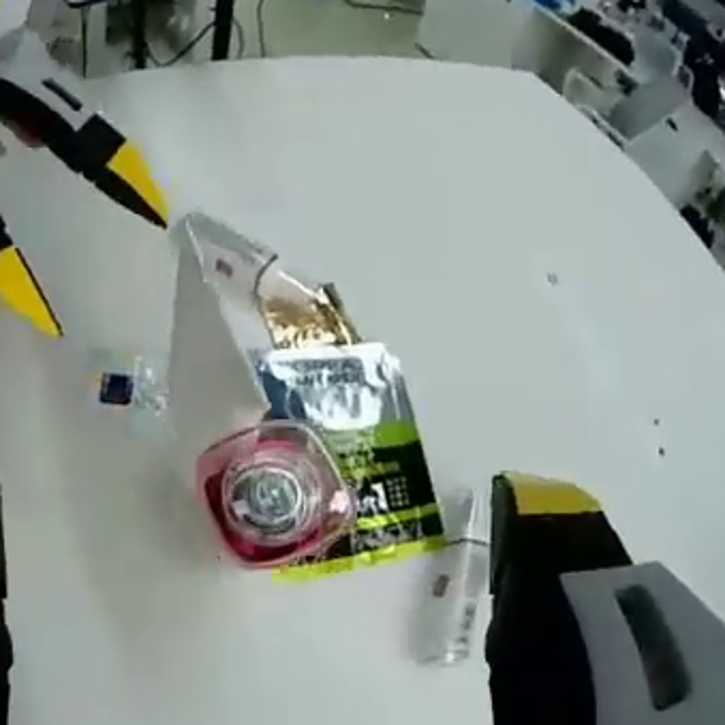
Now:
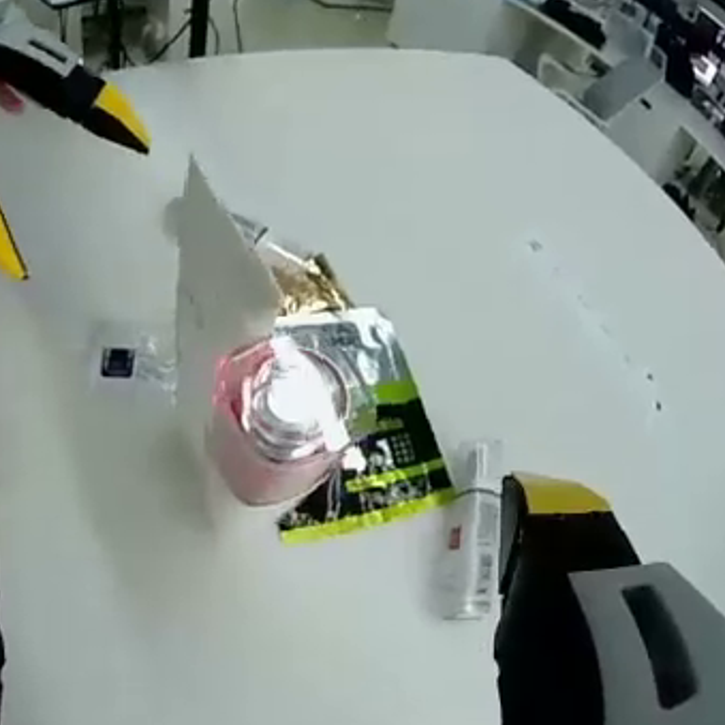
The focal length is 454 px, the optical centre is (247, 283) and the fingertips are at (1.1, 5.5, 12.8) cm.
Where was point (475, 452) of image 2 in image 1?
[470, 499]
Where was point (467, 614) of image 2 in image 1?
[448, 661]
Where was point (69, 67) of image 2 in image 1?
[83, 117]
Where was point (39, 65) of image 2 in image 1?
[52, 112]
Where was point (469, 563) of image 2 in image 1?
[453, 612]
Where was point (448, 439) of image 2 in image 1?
[443, 485]
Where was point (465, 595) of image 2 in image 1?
[447, 643]
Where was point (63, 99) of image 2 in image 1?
[76, 152]
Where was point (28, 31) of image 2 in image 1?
[42, 67]
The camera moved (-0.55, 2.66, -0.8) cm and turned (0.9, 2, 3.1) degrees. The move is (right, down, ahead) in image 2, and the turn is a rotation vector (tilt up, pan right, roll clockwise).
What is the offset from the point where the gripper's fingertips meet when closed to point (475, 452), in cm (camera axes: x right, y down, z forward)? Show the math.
Same point in image 1: (470, 499)
Lens distortion: too large to triangulate
Depth ~ 25.5 cm
Right of the camera ~ 14.9 cm
Down from the camera ~ 11.0 cm
From the fingertips = (right, down, depth) - fingertips = (14.9, 11.0, 25.5) - (1.1, 5.5, 12.8) = (13.8, 5.5, 12.7) cm
Is that point where the fingertips would close? no
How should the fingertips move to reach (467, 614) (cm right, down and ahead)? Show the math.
Same point in image 1: (448, 661)
Lens distortion: too large to triangulate
Depth ~ 18.4 cm
Right of the camera ~ 12.5 cm
Down from the camera ~ 18.9 cm
From the fingertips = (right, down, depth) - fingertips = (12.5, 18.9, 18.4) - (1.1, 5.5, 12.8) = (11.4, 13.4, 5.6) cm
Is that point where the fingertips would close? no
